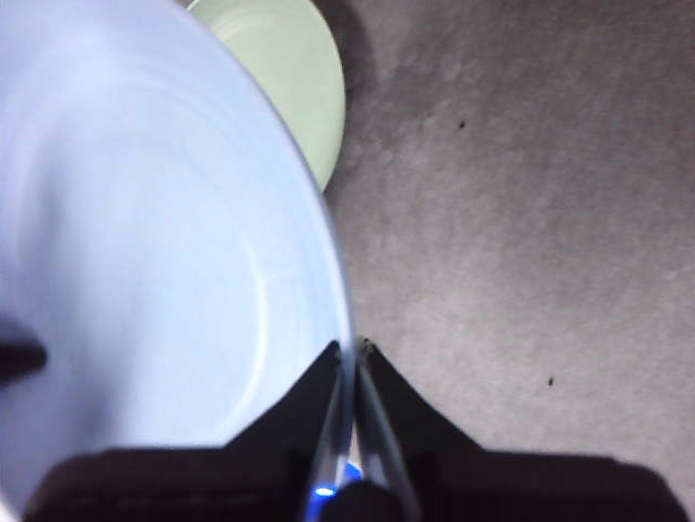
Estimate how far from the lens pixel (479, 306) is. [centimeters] 31.3
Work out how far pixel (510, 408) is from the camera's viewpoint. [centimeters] 30.9
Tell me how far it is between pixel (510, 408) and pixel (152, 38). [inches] 10.9
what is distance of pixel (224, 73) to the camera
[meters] 0.141
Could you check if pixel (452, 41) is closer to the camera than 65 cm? yes
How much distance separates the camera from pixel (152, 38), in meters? 0.151
